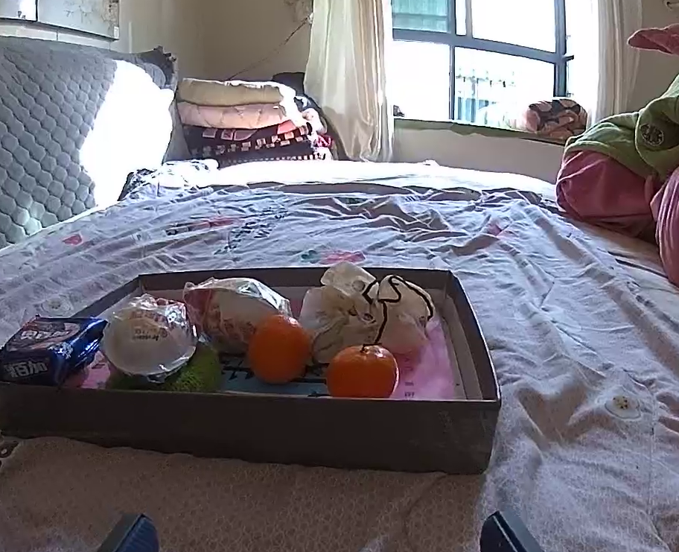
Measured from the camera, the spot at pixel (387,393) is 22.8 centimetres away.
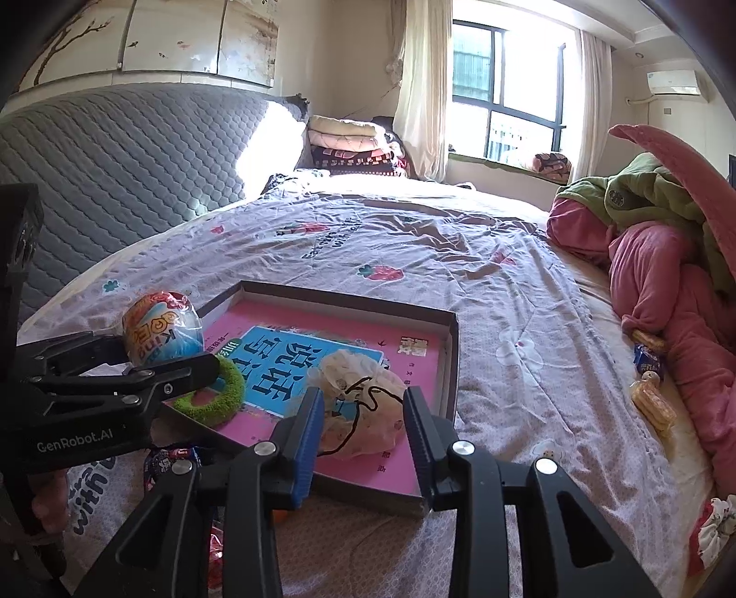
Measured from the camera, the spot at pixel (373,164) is 169.6 centimetres away.
